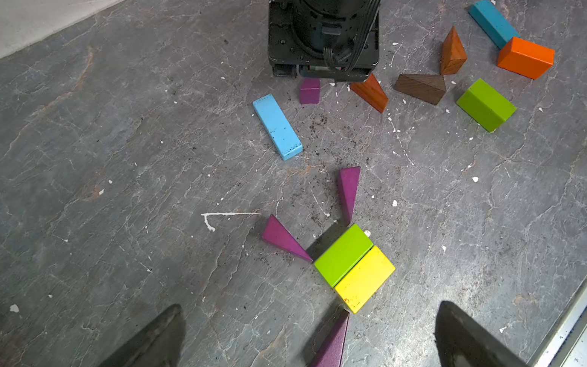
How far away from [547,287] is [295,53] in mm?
359

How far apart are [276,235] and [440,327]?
0.19m

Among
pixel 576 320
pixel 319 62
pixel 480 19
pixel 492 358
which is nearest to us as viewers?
pixel 492 358

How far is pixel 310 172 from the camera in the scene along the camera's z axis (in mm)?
316

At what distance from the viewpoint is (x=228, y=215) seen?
30.2cm

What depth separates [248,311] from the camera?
26.9 centimetres

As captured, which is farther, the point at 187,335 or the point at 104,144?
the point at 104,144

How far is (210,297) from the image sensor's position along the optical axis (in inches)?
10.82

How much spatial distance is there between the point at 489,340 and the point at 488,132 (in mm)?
357

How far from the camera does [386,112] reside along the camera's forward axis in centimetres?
34.1

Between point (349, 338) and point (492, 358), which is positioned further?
point (349, 338)

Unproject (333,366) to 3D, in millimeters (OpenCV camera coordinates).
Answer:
(37, 153, 226)

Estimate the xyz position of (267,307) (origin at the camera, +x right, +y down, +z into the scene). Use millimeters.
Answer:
(-27, 121, 270)

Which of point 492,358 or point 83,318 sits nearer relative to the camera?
point 492,358

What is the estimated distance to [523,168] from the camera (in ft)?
1.01

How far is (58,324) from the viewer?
0.27m

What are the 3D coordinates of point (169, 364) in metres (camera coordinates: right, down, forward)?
(-0.042, 0.058, 0.090)

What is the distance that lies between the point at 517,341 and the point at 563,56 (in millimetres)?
412

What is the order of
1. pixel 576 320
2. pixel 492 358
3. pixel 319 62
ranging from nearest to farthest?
pixel 492 358, pixel 319 62, pixel 576 320

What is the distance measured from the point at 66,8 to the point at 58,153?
0.24m

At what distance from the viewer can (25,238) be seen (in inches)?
11.85

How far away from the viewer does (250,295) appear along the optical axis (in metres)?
0.27

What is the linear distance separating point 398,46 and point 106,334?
0.50 meters
